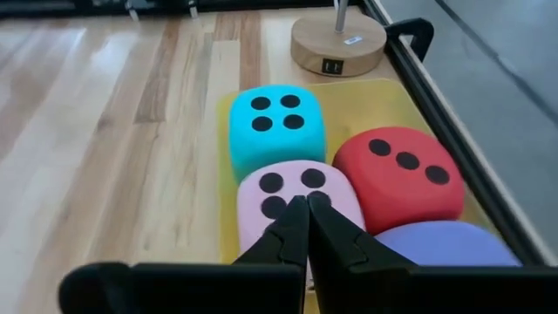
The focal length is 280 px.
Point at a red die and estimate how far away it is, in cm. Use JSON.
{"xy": [394, 161], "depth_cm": 20.6}
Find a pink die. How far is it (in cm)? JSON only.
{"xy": [288, 179], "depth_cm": 19.8}
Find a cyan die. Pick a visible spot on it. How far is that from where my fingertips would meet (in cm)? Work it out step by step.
Where the fingertips would meet: pixel (308, 206), depth ≈ 10.9 cm
Cyan die: pixel (275, 122), depth ≈ 23.1 cm
Forward = object depth - fingertip depth = 23.1 - 10.9 = 12.2 cm
Right of the fingertips ≈ -1.4 cm
Down from the fingertips ≈ -4.7 cm
Straight-line distance = sqrt(forward^2 + right^2 + down^2) = sqrt(12.2^2 + (-1.4)^2 + (-4.7)^2) = 13.1 cm
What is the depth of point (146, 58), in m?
0.436
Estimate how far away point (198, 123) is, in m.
0.347
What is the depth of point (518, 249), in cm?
23.4
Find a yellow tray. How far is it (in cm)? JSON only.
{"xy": [364, 105], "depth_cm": 36.2}
